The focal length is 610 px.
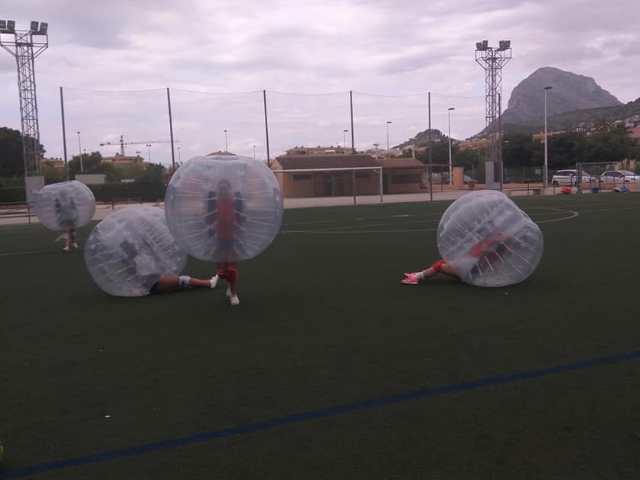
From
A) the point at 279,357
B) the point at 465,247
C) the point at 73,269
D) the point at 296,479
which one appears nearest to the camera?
the point at 296,479

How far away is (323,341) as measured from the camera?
6.08m

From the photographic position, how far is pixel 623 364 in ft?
16.6

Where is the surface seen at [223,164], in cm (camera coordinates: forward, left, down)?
(703, 112, -87)

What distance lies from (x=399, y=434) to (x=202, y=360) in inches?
93.9

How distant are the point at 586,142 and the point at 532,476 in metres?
65.2

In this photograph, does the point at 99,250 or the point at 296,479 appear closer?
the point at 296,479

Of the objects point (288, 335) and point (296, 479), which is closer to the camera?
point (296, 479)

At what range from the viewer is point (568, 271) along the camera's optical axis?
9.75 m

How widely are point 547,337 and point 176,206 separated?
4259mm

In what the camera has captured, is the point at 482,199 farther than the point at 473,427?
Yes

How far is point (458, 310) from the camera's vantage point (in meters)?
7.23

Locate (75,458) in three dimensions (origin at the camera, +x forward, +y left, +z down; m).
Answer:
(3.72, 1.47, 1.32)

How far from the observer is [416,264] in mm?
11042

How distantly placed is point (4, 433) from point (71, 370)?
1.34 meters

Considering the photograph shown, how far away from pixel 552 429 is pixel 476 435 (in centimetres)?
51

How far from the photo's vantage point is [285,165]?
170 ft

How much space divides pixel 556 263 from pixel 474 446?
7667 millimetres

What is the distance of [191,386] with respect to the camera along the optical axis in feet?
16.2

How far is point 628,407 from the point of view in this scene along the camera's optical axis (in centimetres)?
415

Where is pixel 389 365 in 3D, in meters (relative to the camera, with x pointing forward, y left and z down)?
(5.28, -0.60, 1.09)

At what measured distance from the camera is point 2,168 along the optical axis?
182 ft

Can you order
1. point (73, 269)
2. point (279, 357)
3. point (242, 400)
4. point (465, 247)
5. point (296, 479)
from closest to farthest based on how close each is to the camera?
1. point (296, 479)
2. point (242, 400)
3. point (279, 357)
4. point (465, 247)
5. point (73, 269)
